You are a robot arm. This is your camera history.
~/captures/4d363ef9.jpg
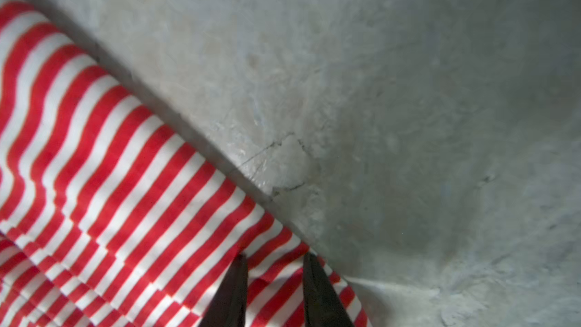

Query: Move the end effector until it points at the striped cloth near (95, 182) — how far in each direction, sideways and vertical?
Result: Left: 6.5 centimetres; up: 3.5 centimetres
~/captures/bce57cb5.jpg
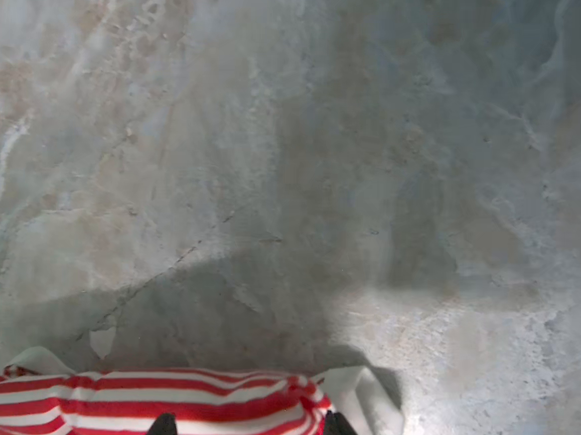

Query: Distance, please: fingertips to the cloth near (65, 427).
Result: 10.5 centimetres
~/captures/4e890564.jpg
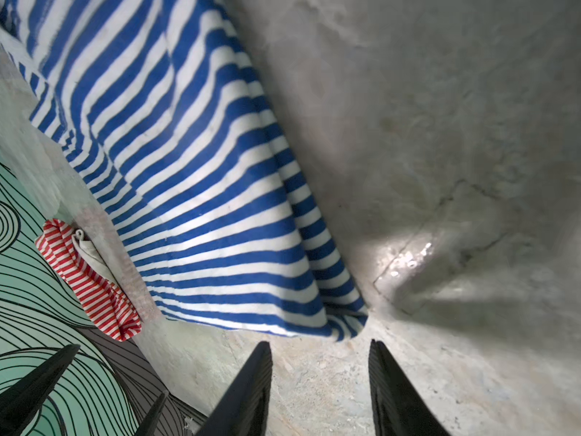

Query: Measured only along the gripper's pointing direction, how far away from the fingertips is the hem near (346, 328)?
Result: 1.0 centimetres
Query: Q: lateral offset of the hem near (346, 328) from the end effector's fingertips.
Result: Right: 1.3 centimetres
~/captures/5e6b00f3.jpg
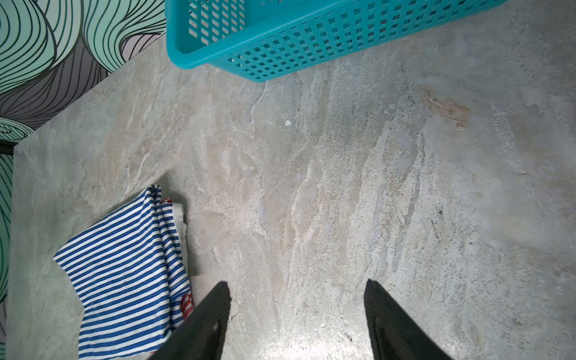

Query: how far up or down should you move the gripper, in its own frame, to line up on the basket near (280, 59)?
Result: Up: 9.6 centimetres
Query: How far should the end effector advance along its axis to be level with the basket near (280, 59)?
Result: 19.5 centimetres
